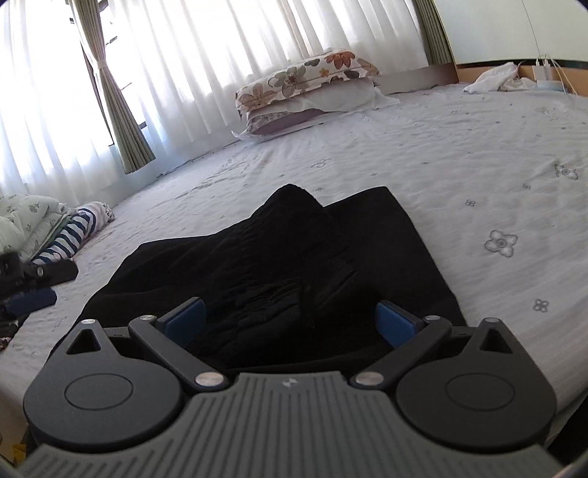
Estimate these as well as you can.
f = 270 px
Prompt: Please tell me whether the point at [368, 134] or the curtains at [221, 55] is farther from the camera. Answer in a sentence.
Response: The more distant is the curtains at [221, 55].

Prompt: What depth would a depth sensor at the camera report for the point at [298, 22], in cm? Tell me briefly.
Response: Close to 135.4 centimetres.

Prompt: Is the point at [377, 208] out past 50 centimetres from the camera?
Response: No.

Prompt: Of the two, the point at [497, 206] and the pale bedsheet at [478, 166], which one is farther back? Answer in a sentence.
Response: The pale bedsheet at [478, 166], it's more distant.

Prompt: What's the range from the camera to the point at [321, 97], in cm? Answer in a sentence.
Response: The camera is 118.2 centimetres from the point at [321, 97].

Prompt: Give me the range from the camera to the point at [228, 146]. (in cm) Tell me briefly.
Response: Roughly 179.4 centimetres.

